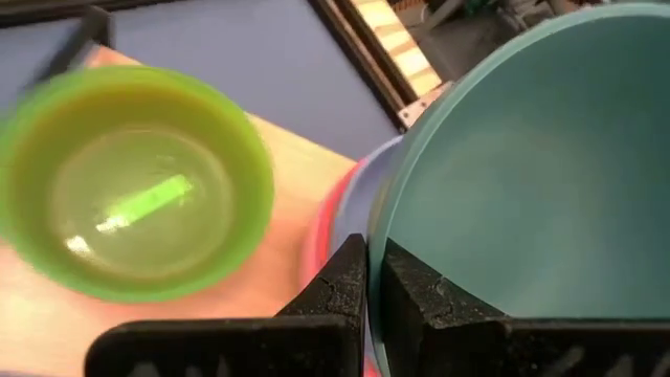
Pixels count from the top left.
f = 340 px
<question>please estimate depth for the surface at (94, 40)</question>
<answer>I'd estimate 8.4 in.</answer>
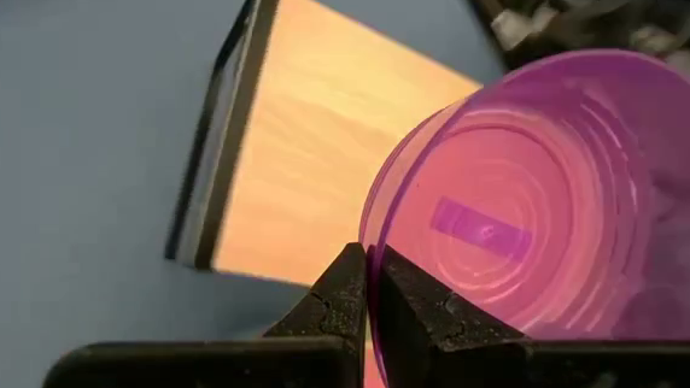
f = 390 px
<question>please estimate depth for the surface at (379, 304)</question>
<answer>I'd estimate 3.6 in.</answer>
